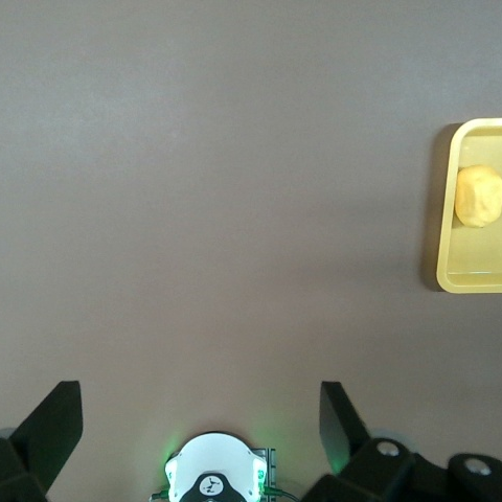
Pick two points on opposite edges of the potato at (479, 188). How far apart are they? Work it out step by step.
Physical span ≈ 9.1 cm
Edges: (476, 227), (481, 165)
Apparent span = √((481 - 476)² + (227 - 165)²) = 62 px
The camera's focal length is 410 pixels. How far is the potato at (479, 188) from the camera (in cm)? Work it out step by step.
Depth = focal length × physical span / apparent span = 410 × 9.1 / 62 = 60.2 cm
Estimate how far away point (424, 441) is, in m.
0.721
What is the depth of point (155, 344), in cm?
69.6
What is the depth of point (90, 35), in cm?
58.2
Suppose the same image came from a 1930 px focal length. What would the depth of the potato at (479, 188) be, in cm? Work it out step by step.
Depth = focal length × physical span / apparent span = 1930 × 9.1 / 62 = 283.3 cm
